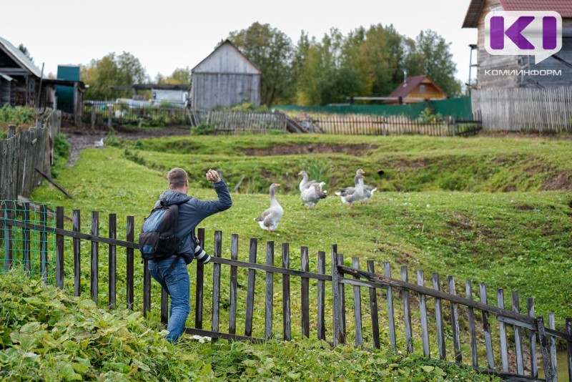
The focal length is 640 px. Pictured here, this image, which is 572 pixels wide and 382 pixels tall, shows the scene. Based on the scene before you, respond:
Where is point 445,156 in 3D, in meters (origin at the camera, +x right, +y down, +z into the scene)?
(6.09, -1.33, 24.41)

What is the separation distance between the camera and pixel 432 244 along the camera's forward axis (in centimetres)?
1380

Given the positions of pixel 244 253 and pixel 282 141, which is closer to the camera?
pixel 244 253

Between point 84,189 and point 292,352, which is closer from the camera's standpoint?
point 292,352

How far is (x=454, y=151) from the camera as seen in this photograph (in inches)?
987

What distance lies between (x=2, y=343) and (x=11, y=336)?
0.11 m

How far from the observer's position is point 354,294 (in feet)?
24.6

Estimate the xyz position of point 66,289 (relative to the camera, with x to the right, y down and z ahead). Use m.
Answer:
(-2.49, 1.12, 7.24)

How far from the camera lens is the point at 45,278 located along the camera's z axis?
7.27 meters

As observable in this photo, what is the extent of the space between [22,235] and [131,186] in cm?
848

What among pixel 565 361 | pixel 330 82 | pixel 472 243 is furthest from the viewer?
pixel 330 82

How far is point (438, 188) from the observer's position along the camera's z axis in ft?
72.8

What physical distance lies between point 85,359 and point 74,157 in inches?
791

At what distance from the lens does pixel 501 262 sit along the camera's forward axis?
13148 mm

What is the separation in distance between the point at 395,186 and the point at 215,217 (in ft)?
34.1

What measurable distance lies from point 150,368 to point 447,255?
9.12 metres

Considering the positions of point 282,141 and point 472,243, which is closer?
point 472,243

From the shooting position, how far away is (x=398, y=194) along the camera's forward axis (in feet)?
59.5

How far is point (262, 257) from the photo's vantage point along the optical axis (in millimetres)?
11172

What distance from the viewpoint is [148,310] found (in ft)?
23.6

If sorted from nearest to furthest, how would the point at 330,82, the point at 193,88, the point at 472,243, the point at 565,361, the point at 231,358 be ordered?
the point at 231,358
the point at 565,361
the point at 472,243
the point at 193,88
the point at 330,82

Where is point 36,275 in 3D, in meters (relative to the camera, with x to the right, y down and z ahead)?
(-2.94, 1.00, 7.52)

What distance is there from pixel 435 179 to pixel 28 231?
57.2ft
